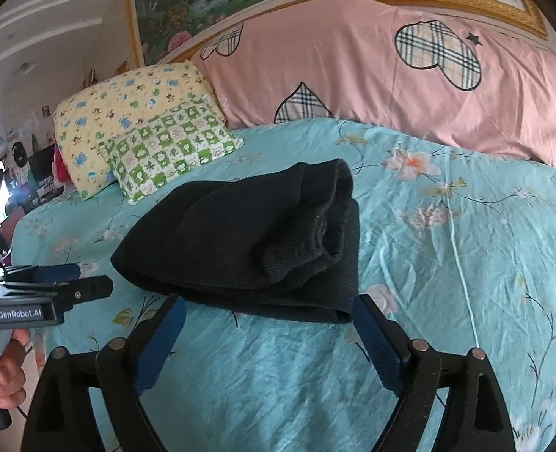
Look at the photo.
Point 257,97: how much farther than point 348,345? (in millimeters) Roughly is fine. approximately 452 millimeters
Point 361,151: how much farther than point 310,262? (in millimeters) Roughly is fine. approximately 273 millimeters
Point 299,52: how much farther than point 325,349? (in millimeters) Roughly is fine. approximately 315 millimeters
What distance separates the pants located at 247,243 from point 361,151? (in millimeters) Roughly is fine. approximately 353 millimeters
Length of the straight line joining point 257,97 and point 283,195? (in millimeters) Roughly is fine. approximately 546 millimeters
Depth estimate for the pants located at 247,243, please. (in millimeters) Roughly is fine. approximately 168 millimeters
